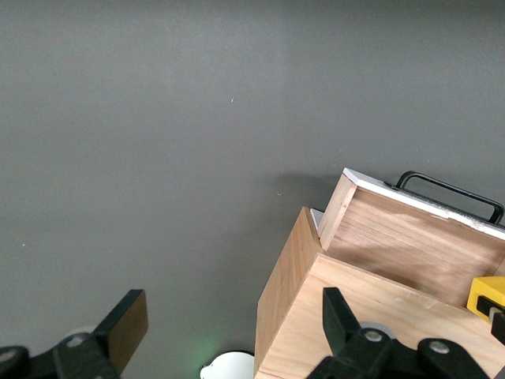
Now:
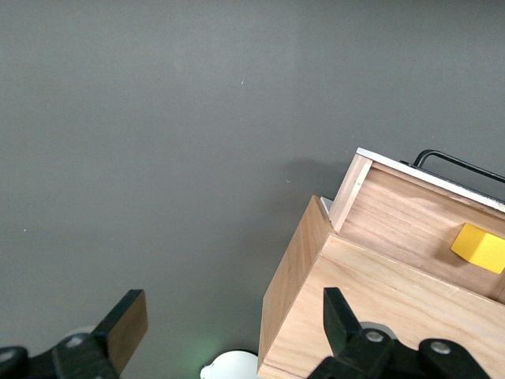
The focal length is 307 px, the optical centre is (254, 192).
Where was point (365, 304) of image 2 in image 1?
hidden
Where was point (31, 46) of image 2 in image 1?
[20, 66]
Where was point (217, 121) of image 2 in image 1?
[208, 138]
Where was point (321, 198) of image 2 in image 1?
[311, 210]
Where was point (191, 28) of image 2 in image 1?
[180, 47]
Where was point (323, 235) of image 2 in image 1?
[312, 253]
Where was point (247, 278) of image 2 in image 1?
[242, 285]
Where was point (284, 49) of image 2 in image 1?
[272, 67]
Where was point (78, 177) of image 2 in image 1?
[74, 193]
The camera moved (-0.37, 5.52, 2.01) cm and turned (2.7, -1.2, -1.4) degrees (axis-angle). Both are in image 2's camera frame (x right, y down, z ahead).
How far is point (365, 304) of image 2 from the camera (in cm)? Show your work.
Same point in image 1: hidden, so can't triangulate
Depth by eye ≈ 41.9 cm
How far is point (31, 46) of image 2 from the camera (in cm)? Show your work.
Same point in image 1: (20, 66)
Lens distortion: small
With the camera's turn undone = (20, 66) rotated by (-2.7, 1.2, 1.4) degrees = (37, 79)
Parallax in y = 79 − 46 = 33 px
Pixels from centre = 79 − 192 = -113 px
Depth = (focal length × move down − pixels from centre × move ahead) ÷ parallax = (307 × 5.52 − (-113) × 2.01) ÷ 33 = (1694.64 − (-227.13)) ÷ 33 = 1921.77 ÷ 33 = 58.2 cm
